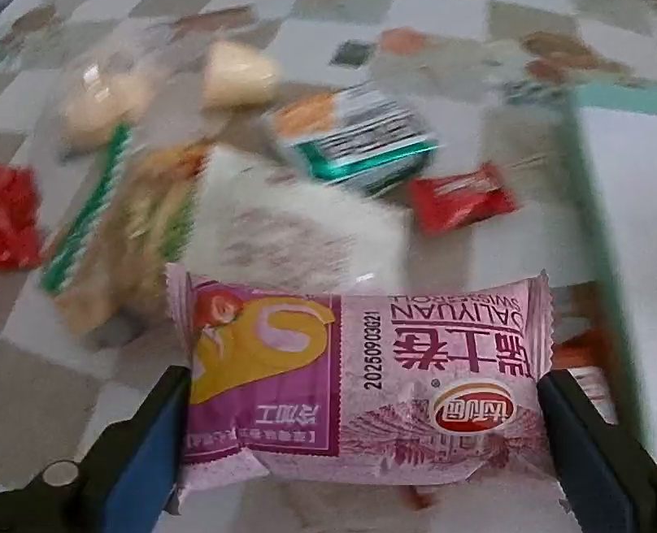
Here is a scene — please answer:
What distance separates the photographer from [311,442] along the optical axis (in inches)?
3.77

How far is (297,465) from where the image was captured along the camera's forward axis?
98 mm

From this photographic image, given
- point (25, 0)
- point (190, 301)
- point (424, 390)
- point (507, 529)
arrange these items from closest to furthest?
point (424, 390) < point (190, 301) < point (507, 529) < point (25, 0)

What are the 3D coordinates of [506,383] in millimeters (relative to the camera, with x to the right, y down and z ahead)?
(37, 25, 98)

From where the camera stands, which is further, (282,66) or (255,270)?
(282,66)

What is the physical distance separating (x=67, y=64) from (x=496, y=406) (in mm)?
352

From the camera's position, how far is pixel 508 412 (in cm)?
9.5

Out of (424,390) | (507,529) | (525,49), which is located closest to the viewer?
(424,390)

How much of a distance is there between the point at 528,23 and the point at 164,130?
0.806ft

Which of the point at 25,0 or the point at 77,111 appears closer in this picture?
the point at 77,111

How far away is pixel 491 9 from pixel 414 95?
4.63 inches

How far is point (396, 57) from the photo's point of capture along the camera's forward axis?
0.906 feet

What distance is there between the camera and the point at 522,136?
23.8cm

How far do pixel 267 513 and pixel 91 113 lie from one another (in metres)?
0.20

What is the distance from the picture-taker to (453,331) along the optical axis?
104 mm

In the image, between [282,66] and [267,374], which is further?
[282,66]

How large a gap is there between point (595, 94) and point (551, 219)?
7.2 cm

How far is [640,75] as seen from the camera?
26.3 cm

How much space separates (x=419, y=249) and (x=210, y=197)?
89 mm

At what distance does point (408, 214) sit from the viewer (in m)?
0.21

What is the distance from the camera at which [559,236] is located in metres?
0.21

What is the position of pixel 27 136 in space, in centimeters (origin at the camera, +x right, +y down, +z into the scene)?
(-19.3, -7.8, 26.9)

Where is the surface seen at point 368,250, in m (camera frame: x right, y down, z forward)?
(0.014, -0.006, 0.180)
